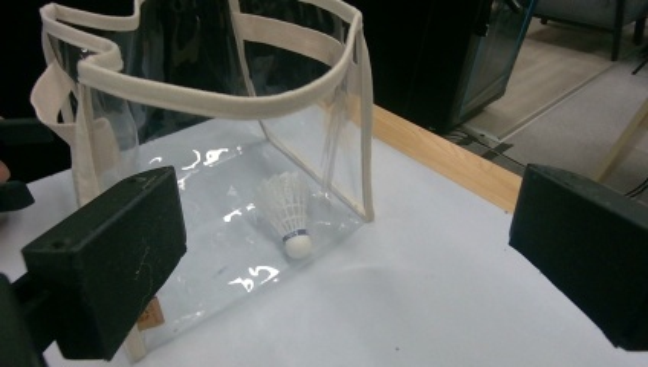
* **depth order point (119, 269) vs the shuttlecock at (291, 210) - farther:** the shuttlecock at (291, 210)
* **point (558, 347) to the shuttlecock at (291, 210) dist:** 26 cm
* **depth at point (369, 352):** 26 cm
* **point (647, 121) camera range:** 114 cm
* **point (647, 121) distance from point (382, 234):** 134 cm
